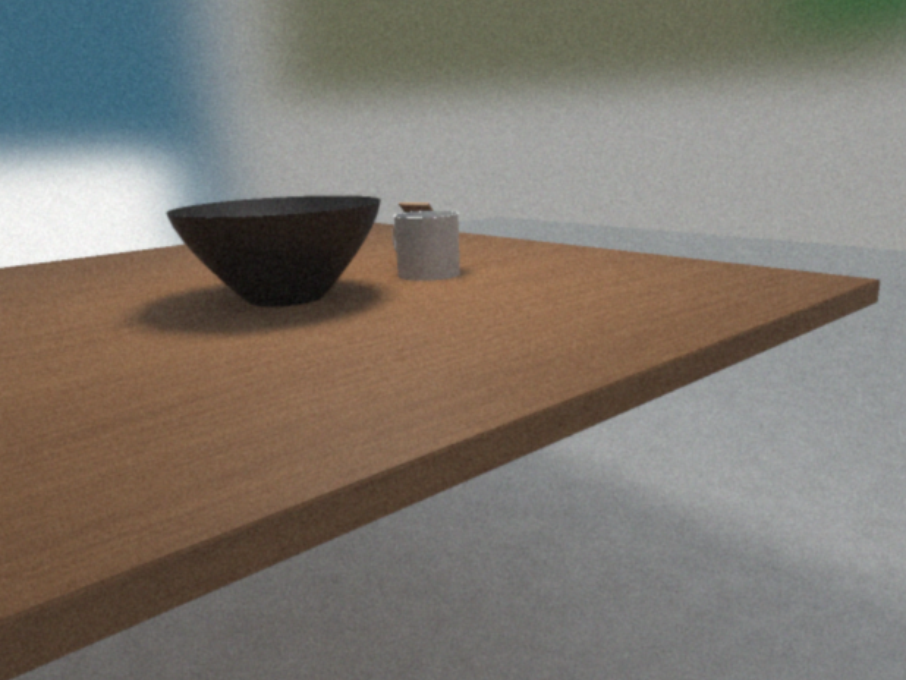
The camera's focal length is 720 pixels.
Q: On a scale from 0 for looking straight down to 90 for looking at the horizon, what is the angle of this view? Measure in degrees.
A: approximately 74 degrees
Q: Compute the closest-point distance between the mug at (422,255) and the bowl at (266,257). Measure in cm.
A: approximately 5 cm
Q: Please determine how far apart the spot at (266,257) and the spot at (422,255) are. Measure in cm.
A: approximately 25 cm
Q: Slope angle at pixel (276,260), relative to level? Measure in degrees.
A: approximately 55 degrees
